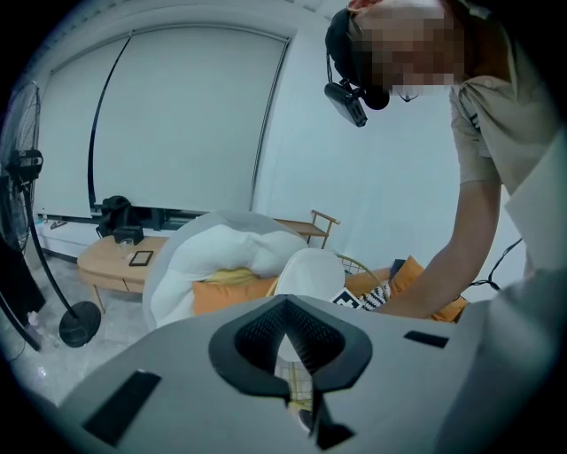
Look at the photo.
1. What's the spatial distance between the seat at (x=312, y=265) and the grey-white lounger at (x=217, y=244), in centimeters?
33.7 cm.
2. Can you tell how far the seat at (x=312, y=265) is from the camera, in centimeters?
46.3 cm.
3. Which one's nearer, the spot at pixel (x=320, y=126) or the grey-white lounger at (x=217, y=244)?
The grey-white lounger at (x=217, y=244).
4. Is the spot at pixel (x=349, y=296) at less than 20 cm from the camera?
No.
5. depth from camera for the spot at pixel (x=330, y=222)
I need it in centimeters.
97.4 cm.
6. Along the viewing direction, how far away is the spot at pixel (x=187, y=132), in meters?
0.802 m.
